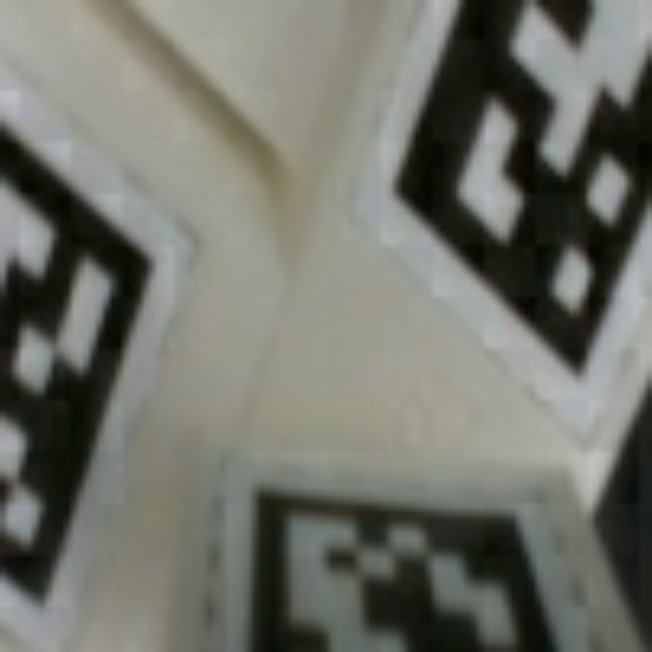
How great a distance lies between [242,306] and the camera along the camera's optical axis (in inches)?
3.25

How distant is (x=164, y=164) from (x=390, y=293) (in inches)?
0.76

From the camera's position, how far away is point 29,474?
82 mm

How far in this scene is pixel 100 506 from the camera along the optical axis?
3.30 inches

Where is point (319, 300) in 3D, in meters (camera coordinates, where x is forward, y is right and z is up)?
(0.083, -0.001, 0.001)

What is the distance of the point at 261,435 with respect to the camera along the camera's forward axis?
85 millimetres

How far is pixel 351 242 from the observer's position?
0.083 metres

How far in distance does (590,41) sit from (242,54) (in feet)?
0.093

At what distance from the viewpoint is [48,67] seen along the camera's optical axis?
7.6 cm

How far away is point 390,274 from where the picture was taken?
8.4 centimetres

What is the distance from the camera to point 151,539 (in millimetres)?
85

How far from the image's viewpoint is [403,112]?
82 millimetres

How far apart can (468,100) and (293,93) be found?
1.5cm

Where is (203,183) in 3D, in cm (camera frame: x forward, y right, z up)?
(8.1, -1.0, 0.6)

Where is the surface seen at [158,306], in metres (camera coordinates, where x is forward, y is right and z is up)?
(0.081, -0.013, 0.001)

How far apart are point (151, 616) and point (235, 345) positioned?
16 millimetres

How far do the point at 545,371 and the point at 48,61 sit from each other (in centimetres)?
4.3
